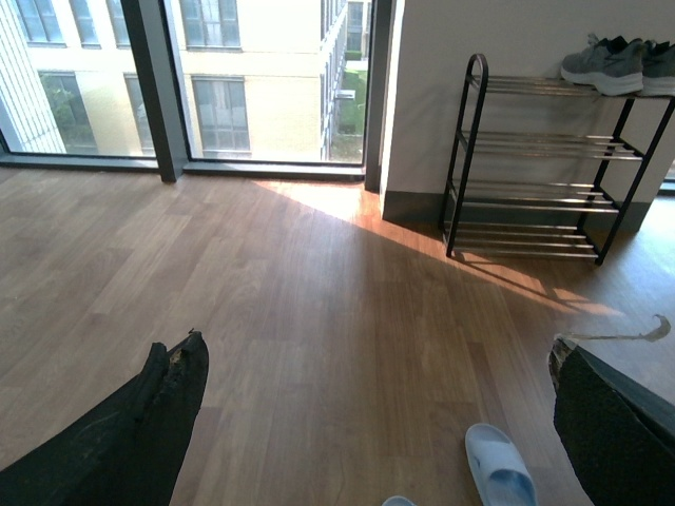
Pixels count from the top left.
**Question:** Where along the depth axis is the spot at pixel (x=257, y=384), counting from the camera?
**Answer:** approx. 80.7 centimeters

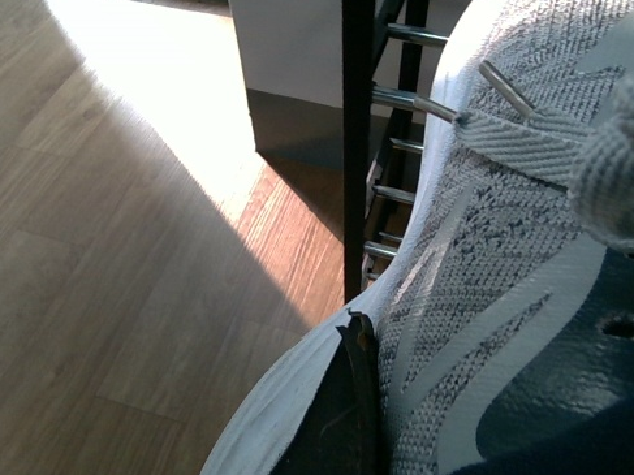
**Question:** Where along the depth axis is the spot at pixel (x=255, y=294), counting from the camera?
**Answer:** approx. 64.3 centimeters

